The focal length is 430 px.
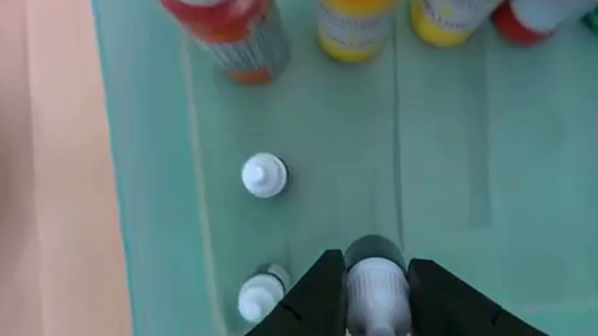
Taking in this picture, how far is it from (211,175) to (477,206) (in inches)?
5.09

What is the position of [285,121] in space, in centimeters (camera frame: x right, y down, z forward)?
(-0.6, -2.2, 20.8)

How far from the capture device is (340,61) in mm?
207

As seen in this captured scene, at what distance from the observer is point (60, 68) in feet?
0.710

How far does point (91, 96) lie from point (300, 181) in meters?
0.107

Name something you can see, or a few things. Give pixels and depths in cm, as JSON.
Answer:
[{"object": "small food coloring bottle", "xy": [377, 311], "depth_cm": 8.3}]

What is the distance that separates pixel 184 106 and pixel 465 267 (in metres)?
0.157

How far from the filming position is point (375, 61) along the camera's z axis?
0.206m

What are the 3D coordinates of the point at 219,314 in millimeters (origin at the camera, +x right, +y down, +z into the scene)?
(-38, 71, 206)

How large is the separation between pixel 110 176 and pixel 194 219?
45 mm

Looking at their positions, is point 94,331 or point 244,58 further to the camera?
point 94,331

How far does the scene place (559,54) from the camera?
200 mm

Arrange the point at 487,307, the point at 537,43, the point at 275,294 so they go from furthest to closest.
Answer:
1. the point at 537,43
2. the point at 275,294
3. the point at 487,307

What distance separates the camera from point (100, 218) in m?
0.212

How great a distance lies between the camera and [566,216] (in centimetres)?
19.6

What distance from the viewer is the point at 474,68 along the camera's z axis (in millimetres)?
203

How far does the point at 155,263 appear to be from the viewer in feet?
0.686

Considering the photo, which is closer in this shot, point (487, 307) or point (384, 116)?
point (487, 307)
